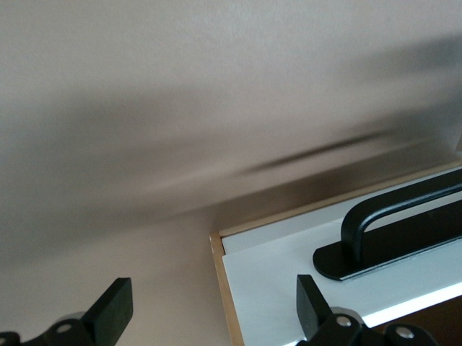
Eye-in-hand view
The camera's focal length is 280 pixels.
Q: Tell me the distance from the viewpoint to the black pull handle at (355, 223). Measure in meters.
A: 0.216
